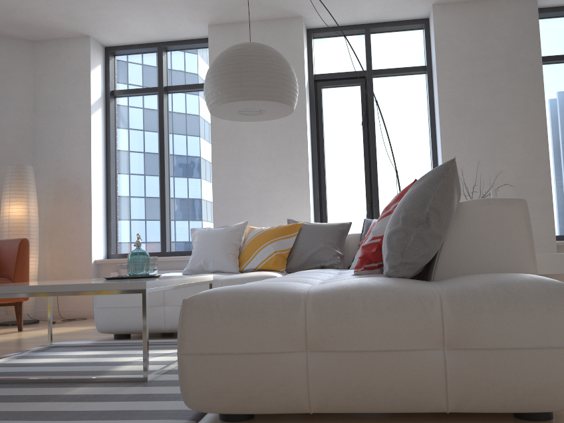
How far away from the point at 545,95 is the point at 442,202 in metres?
4.63

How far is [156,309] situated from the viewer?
4117 mm

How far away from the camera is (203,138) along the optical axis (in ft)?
21.6

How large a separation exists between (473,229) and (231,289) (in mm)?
972

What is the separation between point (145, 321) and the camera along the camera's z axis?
2606 mm

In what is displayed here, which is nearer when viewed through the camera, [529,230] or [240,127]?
[529,230]

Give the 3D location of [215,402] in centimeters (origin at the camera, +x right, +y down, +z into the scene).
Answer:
(-21, 59, 184)

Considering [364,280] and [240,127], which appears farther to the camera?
[240,127]

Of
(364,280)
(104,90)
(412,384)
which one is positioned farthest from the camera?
(104,90)

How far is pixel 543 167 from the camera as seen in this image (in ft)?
18.2

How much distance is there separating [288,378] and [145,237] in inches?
198

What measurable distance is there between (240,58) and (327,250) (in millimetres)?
1756

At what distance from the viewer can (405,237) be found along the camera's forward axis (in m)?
2.13

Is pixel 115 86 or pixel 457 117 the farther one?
pixel 115 86

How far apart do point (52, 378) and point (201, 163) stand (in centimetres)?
410

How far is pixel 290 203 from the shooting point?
19.3 feet

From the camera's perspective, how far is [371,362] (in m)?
1.77

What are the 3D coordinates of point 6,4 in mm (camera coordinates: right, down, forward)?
(-2576, -1937, 5560)

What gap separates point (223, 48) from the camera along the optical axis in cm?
613

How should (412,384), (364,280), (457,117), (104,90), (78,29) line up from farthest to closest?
(104,90)
(78,29)
(457,117)
(364,280)
(412,384)

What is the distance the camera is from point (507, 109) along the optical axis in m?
5.63

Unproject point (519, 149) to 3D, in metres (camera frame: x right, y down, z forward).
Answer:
(2.27, -0.59, 5.59)

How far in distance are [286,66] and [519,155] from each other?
3.02m
